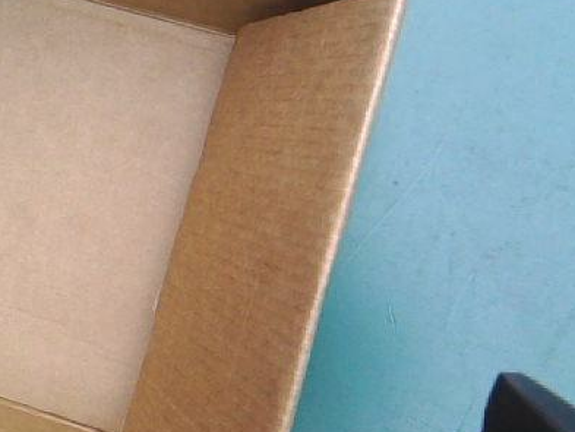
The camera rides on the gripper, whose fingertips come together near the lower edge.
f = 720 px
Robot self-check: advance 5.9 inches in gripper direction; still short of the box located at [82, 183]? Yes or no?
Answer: Yes.
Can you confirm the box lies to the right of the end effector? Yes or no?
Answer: No.
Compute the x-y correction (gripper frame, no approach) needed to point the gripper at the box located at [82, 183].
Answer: 2.6 inches left, 0.8 inches down.
